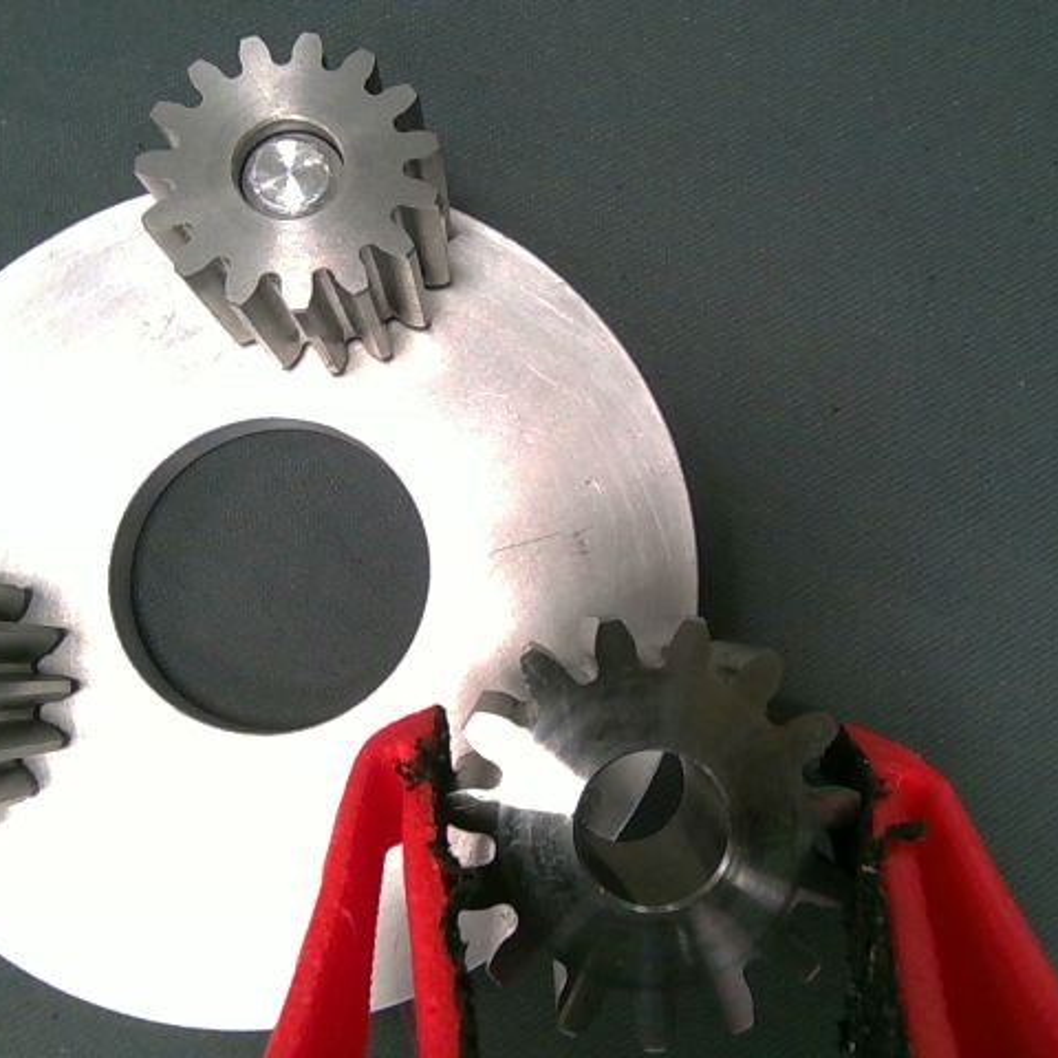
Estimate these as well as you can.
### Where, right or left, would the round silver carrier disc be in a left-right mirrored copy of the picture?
right

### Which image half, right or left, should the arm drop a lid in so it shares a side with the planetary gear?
left

